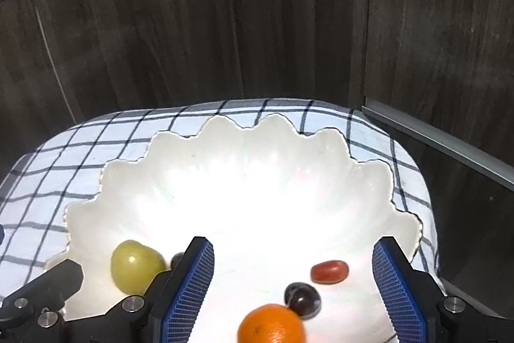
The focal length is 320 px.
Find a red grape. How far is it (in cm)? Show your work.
Location: (330, 271)
Edges: (310, 272), (349, 272)
Span in pixels = 349 − 310 = 39 px
Physical span ≈ 3.0 cm
Depth = focal length × physical span ÷ span in pixels = 320 × 3.0 ÷ 39 = 24.6 cm
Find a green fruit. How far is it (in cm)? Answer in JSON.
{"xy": [135, 266], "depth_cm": 20.5}
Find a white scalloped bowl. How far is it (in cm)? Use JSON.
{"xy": [258, 182], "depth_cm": 31.3}
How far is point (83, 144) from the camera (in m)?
0.401
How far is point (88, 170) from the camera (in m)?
0.357
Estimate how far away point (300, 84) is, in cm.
66.8
